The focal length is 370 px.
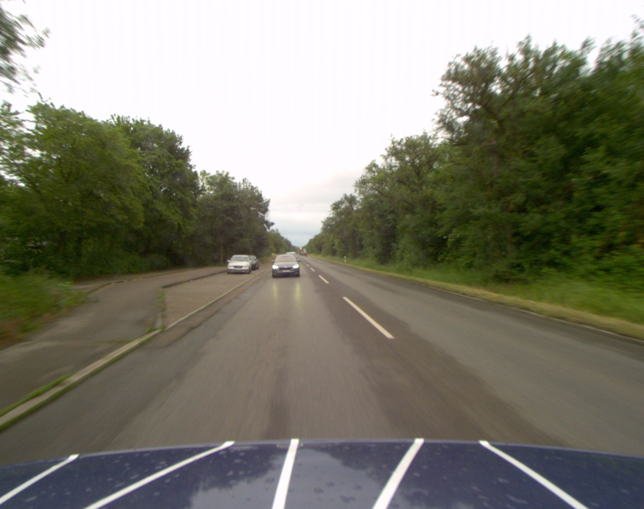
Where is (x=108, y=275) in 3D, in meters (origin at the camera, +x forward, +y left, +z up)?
(28.51, 17.43, -1.70)

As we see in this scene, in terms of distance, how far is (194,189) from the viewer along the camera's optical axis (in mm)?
41363

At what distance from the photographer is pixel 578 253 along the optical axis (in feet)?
44.8

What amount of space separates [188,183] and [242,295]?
94.4ft

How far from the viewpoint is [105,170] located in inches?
994

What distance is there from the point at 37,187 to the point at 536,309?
79.4ft

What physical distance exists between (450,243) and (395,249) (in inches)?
442

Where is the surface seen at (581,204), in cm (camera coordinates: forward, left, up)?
(1369, -901, 175)

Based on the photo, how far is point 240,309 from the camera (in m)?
11.1

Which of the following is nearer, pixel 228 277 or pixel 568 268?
pixel 568 268

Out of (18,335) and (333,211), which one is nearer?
(18,335)

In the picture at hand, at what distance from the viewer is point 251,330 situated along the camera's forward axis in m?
7.98

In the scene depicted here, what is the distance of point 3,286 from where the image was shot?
6384 mm

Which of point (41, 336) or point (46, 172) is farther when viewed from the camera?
point (46, 172)

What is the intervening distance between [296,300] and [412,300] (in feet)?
13.1

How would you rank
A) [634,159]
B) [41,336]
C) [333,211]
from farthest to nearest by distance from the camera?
[333,211] → [634,159] → [41,336]

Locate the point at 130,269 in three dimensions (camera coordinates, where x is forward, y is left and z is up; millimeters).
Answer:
(31959, 17431, -1330)

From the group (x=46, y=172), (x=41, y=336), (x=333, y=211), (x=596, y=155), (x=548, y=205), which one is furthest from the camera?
(x=333, y=211)

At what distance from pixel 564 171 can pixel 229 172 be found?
40.5 m

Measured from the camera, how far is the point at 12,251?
19.8 m

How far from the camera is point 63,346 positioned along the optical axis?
626 centimetres

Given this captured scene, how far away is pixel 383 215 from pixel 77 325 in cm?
2944

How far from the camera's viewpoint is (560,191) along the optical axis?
600 inches
